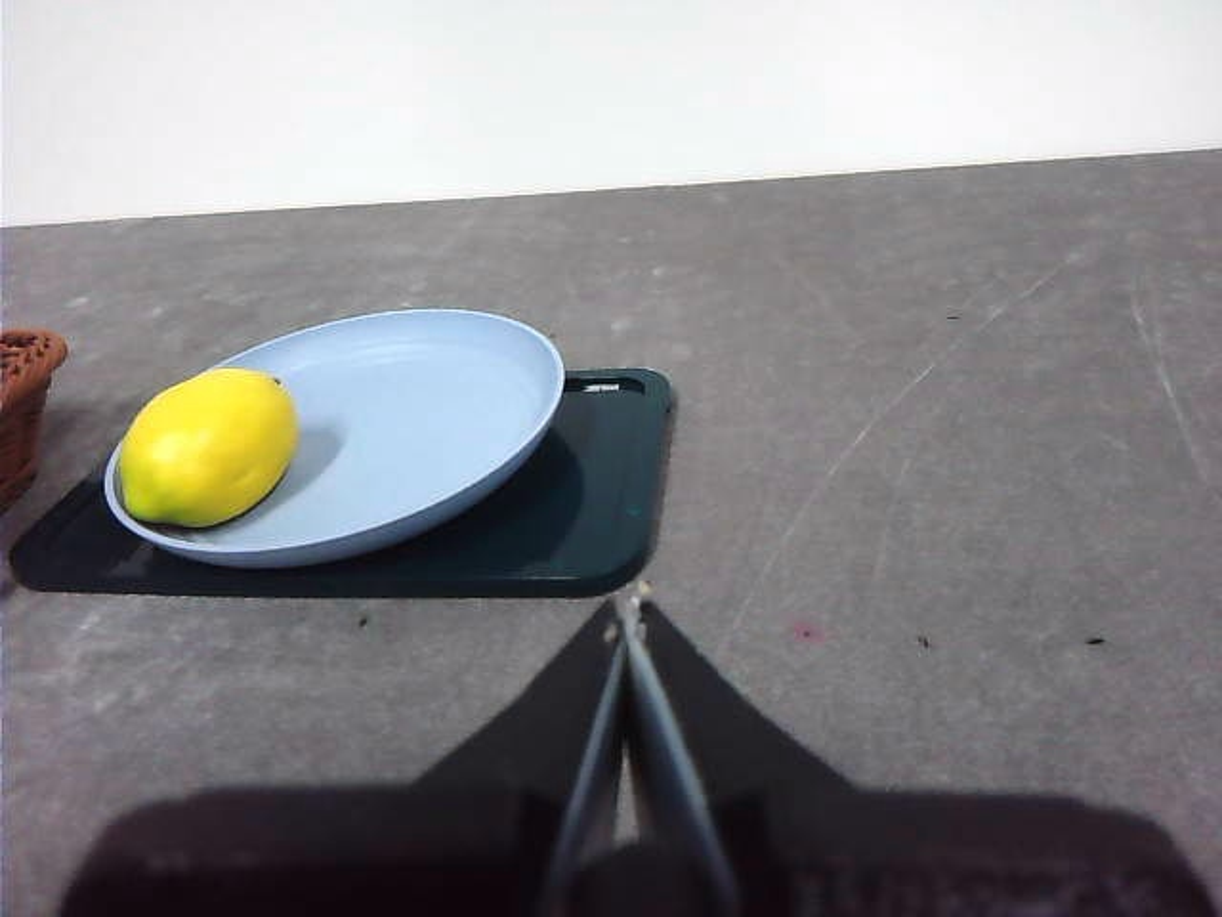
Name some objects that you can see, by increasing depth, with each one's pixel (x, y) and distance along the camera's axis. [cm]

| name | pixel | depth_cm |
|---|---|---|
| yellow lemon | [210, 446] | 33.8 |
| black cutting board | [579, 516] | 34.8 |
| brown wicker basket | [29, 358] | 39.1 |
| light blue plate | [407, 419] | 41.7 |

